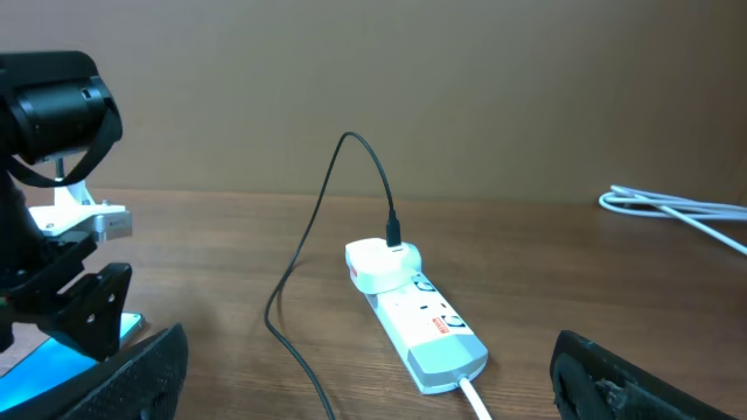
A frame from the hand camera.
The gripper is lined up with the phone once it moves 26.5 cm left and 17.6 cm down.
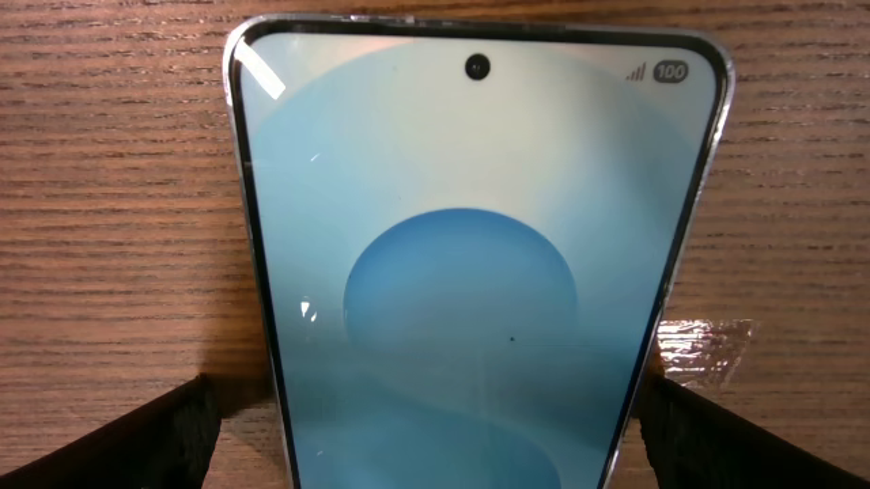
The gripper is lined up with the phone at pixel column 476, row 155 once it moves 0.7 cm right and 5.5 cm up.
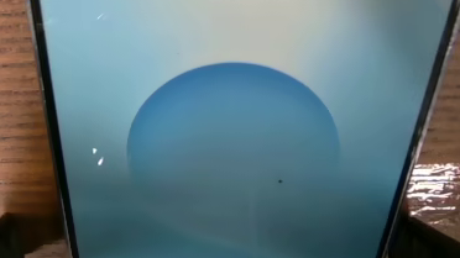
The gripper is lined up with the phone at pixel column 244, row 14 once it moves 0.6 cm right and 5.5 cm up.
